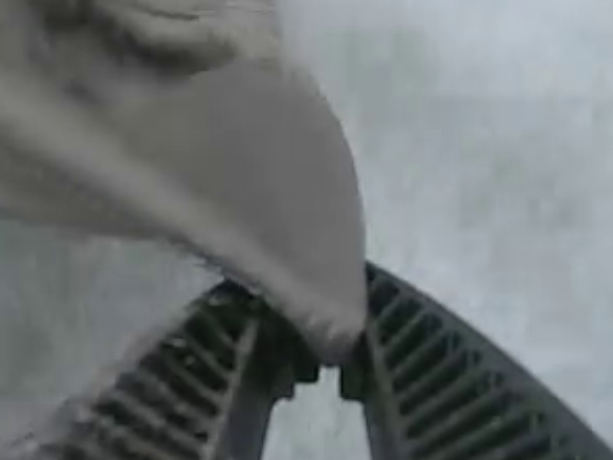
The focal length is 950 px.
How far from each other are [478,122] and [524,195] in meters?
0.031

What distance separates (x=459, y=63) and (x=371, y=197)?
2.32 inches

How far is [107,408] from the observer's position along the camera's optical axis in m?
0.103

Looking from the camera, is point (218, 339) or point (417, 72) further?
point (417, 72)

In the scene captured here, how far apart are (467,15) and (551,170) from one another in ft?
0.211

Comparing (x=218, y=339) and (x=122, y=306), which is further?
(x=122, y=306)

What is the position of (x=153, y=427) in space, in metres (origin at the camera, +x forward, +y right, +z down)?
(0.100, -0.015, 0.020)

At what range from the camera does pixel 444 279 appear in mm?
332

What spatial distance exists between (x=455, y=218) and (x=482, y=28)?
0.071 meters

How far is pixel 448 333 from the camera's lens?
11.6cm

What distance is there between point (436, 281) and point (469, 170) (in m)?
0.041

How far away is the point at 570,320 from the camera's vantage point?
33.3 centimetres

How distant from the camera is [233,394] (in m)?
0.108

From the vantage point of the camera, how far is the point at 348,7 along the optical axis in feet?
1.109

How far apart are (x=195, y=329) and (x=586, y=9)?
0.268m

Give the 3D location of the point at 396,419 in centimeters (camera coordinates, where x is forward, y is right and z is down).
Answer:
(10.4, 1.0, 2.0)

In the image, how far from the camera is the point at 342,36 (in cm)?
33.7

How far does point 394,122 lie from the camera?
335 millimetres

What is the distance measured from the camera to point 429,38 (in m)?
0.338

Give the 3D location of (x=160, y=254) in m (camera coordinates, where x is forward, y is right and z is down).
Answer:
(0.328, -0.049, 0.008)
